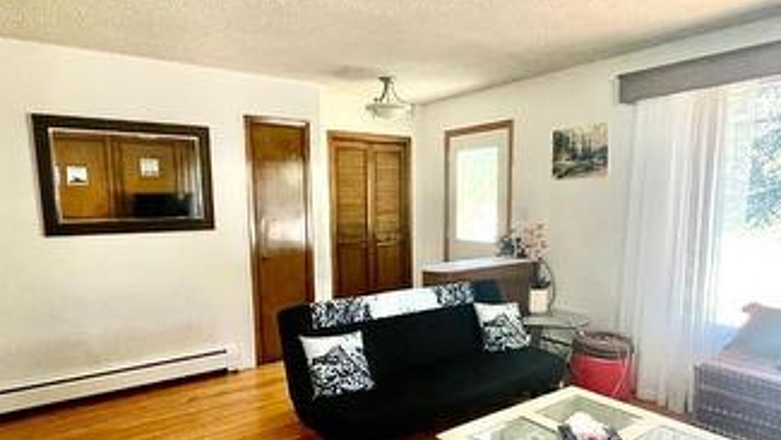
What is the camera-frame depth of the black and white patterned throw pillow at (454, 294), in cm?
328.3
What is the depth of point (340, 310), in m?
2.83
